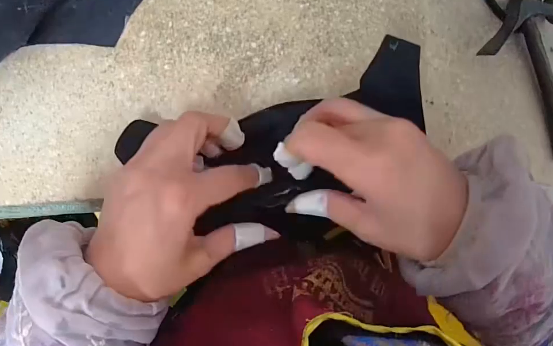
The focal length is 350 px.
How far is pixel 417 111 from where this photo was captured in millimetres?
210

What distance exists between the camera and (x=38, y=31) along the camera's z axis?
0.222 metres

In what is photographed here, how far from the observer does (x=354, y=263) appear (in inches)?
10.84

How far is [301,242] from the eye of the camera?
12.79 inches

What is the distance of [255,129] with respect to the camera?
25.9 centimetres

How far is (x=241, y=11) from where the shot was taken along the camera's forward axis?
0.248 metres

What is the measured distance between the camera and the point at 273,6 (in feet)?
0.823

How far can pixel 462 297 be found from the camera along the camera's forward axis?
0.183 m

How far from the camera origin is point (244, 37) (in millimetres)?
251
